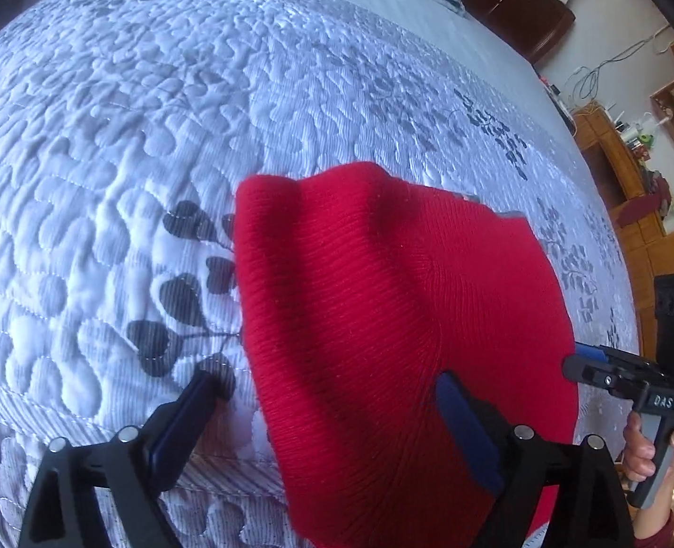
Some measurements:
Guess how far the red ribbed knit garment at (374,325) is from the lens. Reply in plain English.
Relative to the camera, the red ribbed knit garment at (374,325) sits at a depth of 119 mm.
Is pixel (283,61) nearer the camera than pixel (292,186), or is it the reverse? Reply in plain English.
Of pixel (283,61) and pixel (292,186), the lower depth value goes to pixel (292,186).
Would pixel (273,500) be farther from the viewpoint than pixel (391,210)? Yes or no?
no
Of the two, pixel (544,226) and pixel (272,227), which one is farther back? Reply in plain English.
Checking pixel (544,226) against pixel (272,227), the farther from the camera turns out to be pixel (544,226).
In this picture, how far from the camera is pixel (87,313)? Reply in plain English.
The scene depth at pixel (87,313) is 83 mm.
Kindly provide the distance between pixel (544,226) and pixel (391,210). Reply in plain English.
Pixel (544,226) and pixel (391,210) sit about 335 mm from each other.
